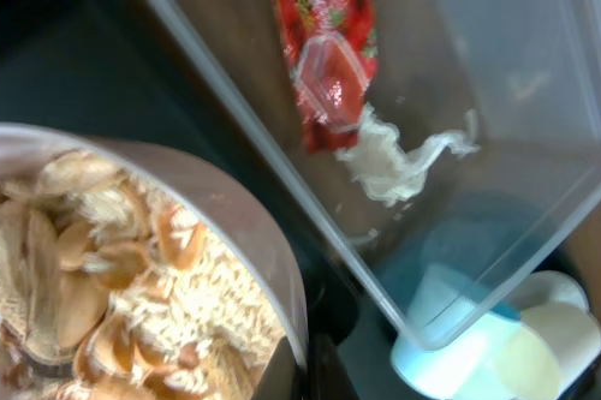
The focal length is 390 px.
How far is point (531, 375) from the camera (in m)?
0.333
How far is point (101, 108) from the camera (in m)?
0.215
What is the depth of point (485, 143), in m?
0.321
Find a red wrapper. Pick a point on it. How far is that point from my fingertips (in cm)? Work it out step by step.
Where the fingertips would meet: at (305, 355), depth: about 9.5 cm
Red wrapper: at (326, 25), depth: about 23.0 cm
Forward = object depth - fingertip depth = 23.0 - 9.5 = 13.5 cm
Right of the fingertips: about 1.1 cm
Down from the fingertips: about -14.7 cm
Straight-line distance = sqrt(forward^2 + right^2 + down^2) = sqrt(13.5^2 + 1.1^2 + (-14.7)^2) = 20.0 cm
